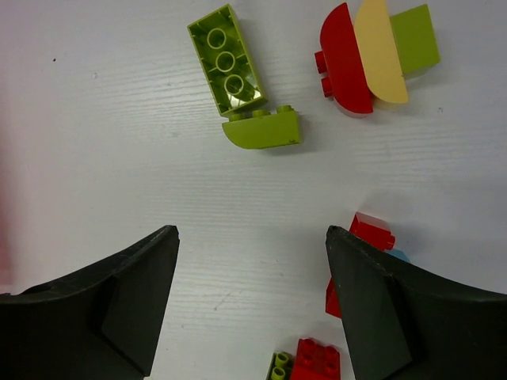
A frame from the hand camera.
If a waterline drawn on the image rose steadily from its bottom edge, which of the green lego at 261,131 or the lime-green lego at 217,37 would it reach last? the lime-green lego
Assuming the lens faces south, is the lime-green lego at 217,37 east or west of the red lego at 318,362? east
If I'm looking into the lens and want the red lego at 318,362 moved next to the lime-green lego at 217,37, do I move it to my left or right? right
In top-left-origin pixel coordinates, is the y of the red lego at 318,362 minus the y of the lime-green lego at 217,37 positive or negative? positive
